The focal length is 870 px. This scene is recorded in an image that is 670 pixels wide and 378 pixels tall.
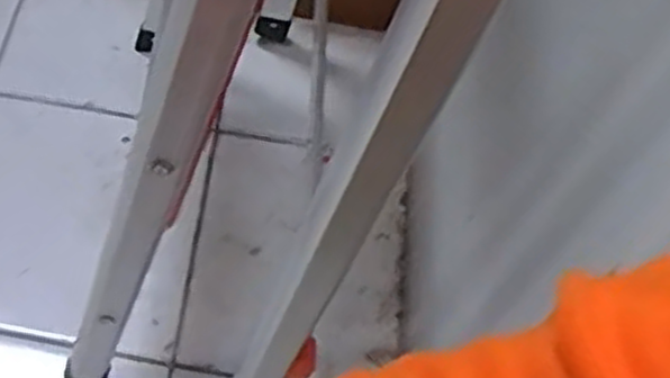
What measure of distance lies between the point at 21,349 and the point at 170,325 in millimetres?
160

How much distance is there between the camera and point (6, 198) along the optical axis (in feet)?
3.246

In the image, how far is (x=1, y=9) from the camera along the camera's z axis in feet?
3.592

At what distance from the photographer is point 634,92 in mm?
525

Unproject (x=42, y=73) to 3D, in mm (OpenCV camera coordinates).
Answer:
(-376, -146, 1078)

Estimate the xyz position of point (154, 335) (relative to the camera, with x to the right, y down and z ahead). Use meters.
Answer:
(-0.192, 0.156, 0.930)

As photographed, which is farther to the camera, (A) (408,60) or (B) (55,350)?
(B) (55,350)

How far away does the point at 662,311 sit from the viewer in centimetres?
25.6

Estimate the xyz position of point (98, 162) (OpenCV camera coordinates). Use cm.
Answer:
(-28.2, -3.0, 101.8)

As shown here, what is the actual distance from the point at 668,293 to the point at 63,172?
0.861 metres

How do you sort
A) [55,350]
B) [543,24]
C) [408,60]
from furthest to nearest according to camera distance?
1. [55,350]
2. [543,24]
3. [408,60]

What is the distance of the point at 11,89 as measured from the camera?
1055 millimetres

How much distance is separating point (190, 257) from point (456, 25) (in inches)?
27.00

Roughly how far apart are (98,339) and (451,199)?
1.176 ft

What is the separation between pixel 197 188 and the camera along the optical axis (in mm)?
1057

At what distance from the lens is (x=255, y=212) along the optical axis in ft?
3.360

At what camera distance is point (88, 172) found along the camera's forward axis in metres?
1.007

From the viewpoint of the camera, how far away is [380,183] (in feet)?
1.585

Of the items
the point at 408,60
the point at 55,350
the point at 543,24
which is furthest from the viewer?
the point at 55,350

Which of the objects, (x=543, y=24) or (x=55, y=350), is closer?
(x=543, y=24)

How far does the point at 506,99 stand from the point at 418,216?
0.893 ft

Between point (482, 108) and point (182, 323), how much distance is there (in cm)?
40.2
